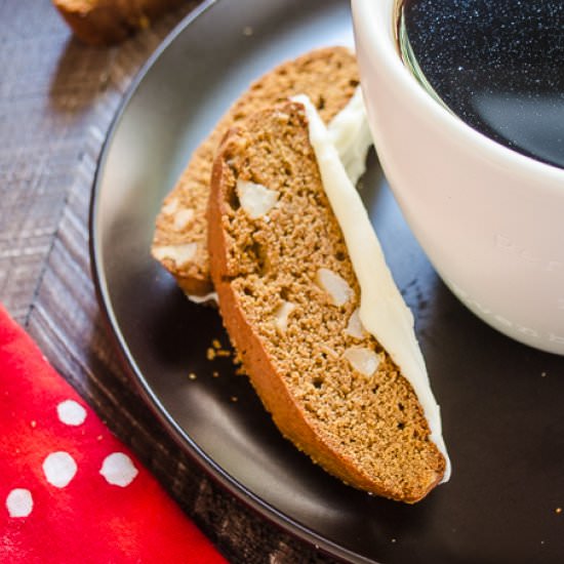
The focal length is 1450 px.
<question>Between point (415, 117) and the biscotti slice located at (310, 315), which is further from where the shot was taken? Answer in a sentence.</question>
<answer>Of the biscotti slice located at (310, 315) and point (415, 117), the one with the larger depth is the biscotti slice located at (310, 315).</answer>
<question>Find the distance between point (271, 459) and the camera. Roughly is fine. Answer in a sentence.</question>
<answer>Relative to the camera, point (271, 459) sits at a depth of 34 centimetres.</answer>
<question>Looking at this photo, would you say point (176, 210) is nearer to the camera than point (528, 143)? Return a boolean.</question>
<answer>False</answer>
